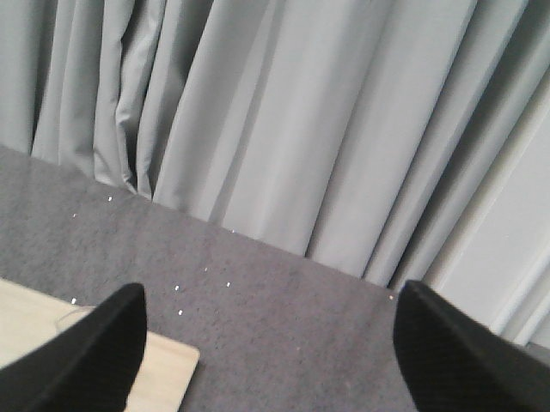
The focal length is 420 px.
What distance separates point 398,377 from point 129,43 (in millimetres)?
616

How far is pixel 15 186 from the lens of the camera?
64.4 cm

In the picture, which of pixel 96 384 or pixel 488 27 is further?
pixel 488 27

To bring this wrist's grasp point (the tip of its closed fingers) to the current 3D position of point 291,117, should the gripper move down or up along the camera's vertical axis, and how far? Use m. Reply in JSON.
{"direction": "up", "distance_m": 0.161}

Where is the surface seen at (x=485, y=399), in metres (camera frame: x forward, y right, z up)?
(0.073, 0.036, -0.035)

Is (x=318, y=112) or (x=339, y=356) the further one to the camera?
(x=318, y=112)

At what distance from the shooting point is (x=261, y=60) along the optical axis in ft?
2.248

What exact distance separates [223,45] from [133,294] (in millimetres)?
607

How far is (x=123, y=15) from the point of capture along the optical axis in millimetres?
636

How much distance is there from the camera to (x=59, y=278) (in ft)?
1.644

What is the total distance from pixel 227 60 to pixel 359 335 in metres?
0.461

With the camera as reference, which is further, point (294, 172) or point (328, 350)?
point (294, 172)

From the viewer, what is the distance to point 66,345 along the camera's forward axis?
81 mm

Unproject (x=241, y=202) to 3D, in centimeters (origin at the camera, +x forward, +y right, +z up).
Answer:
(76.2, -6.7, -1.0)

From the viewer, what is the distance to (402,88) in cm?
63.9

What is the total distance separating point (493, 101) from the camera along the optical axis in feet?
2.101

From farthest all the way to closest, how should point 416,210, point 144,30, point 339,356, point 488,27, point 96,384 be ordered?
1. point 416,210
2. point 144,30
3. point 488,27
4. point 339,356
5. point 96,384

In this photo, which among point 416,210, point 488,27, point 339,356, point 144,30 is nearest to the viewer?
point 339,356

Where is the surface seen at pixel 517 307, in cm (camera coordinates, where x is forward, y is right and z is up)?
(72.0, 40.6, -18.8)

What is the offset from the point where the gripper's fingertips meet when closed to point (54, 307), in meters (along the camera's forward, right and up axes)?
(0.317, -0.229, -0.082)

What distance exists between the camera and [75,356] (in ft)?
0.254

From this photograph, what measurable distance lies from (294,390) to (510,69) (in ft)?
1.763

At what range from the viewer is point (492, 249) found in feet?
2.295

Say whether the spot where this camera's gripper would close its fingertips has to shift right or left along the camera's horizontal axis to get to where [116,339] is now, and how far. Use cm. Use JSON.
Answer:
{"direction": "left", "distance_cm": 3.6}

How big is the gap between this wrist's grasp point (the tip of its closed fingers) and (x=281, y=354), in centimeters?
42.6

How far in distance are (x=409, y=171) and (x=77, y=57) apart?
0.558m

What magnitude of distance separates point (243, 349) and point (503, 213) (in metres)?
0.462
